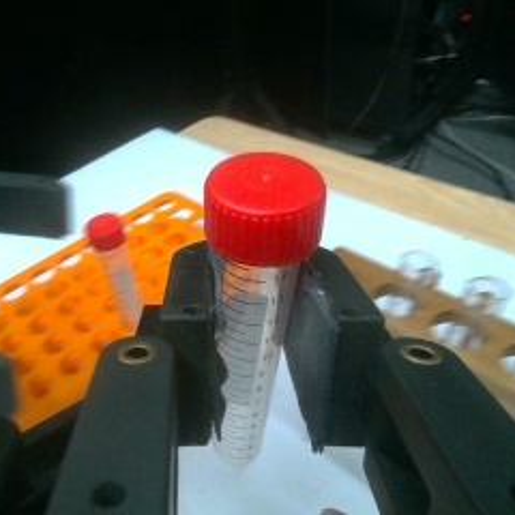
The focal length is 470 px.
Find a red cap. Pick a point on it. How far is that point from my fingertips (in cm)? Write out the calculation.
Where the fingertips would meet: at (242, 284), depth ≈ 11.2 cm
Red cap: at (265, 202), depth ≈ 7.5 cm
Ahead = object depth − fingertip depth = 7.5 − 11.2 = -3.7 cm
Right of the fingertips ≈ 0.1 cm
Down from the fingertips ≈ -1.5 cm
Straight-line distance = √(ahead² + right² + down²) = √((-3.7)² + 0.1² + (-1.5)²) = 4.0 cm
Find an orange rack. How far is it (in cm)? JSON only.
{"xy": [46, 316], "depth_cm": 30.4}
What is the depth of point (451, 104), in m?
1.80
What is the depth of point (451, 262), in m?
0.35
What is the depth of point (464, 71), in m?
1.79
